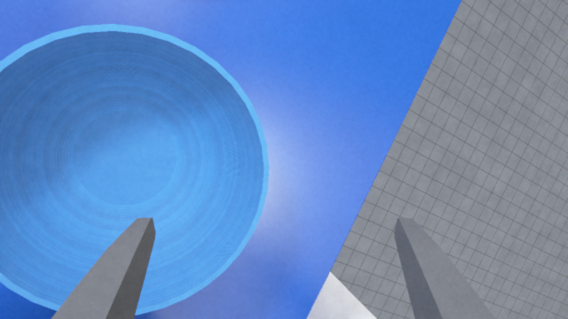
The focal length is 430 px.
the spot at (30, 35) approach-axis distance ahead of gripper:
5.0 inches
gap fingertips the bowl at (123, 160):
5.9 inches
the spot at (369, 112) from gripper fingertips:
7.5 inches
